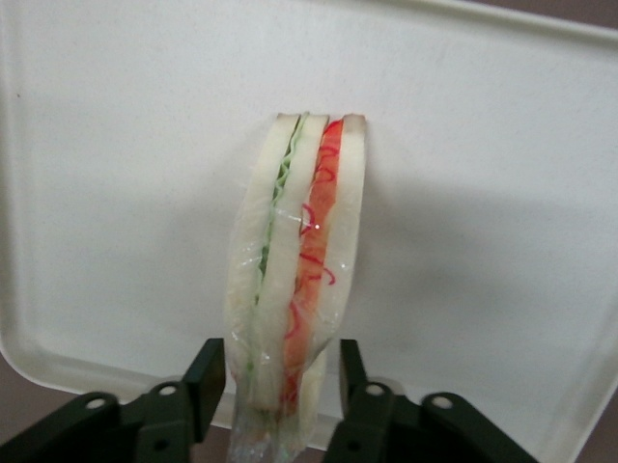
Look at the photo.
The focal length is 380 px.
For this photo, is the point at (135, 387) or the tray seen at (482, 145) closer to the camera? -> tray seen at (482, 145)
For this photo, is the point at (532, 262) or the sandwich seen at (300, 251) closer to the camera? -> sandwich seen at (300, 251)
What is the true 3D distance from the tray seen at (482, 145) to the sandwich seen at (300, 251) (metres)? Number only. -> 0.115
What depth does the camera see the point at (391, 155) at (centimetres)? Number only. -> 19.6
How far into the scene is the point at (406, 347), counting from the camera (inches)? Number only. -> 9.1
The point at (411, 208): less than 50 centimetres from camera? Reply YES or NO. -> YES
